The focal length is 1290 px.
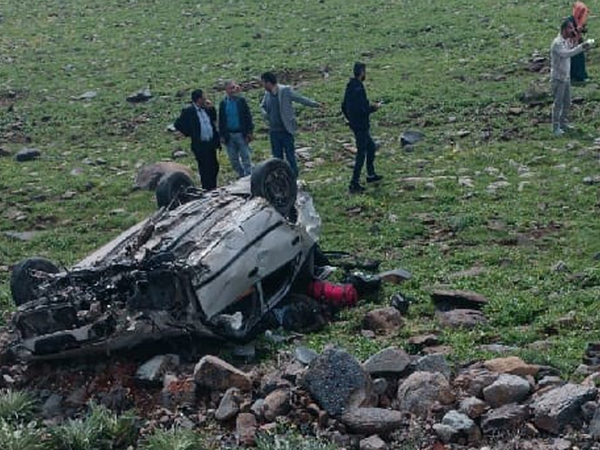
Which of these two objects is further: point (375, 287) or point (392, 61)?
point (392, 61)

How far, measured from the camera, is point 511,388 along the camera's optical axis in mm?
9325

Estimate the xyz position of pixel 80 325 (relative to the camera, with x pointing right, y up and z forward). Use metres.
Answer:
(-1.86, -0.85, 10.90)

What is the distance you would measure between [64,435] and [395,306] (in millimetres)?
3679

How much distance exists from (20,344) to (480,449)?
4.23 m

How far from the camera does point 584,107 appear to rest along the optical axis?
20448 millimetres

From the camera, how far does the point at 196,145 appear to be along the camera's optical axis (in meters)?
17.1

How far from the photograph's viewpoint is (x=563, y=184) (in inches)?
653

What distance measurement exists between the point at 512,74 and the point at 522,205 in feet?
26.2

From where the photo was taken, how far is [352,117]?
694 inches

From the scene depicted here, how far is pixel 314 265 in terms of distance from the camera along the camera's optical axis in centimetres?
1338

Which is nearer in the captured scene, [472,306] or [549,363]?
[549,363]

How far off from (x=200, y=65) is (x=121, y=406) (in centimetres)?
1793

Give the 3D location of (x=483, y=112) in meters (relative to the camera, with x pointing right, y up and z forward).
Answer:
(3.00, 1.84, 21.20)

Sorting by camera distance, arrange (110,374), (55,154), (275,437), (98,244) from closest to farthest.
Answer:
(275,437), (110,374), (98,244), (55,154)

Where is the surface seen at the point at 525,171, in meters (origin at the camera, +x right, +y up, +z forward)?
(3.06, 0.73, 17.62)

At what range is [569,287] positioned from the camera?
12.3 meters

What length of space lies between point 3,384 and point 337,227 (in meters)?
5.76

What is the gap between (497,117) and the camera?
2078 centimetres

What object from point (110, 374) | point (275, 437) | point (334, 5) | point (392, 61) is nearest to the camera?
point (275, 437)

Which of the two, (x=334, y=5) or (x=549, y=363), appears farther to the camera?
(x=334, y=5)

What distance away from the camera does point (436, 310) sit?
39.5 feet

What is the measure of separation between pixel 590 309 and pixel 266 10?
23099 millimetres
